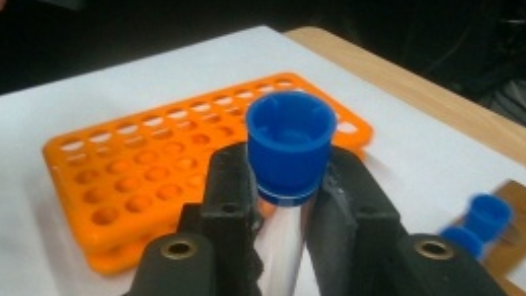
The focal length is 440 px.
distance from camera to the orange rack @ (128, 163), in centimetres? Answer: 32.6 cm
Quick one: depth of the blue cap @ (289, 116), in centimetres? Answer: 7.2 cm
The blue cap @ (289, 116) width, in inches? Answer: 0.5 in
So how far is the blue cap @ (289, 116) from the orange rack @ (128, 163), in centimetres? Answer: 26.9 cm
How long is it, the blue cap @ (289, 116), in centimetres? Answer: 1.9 cm
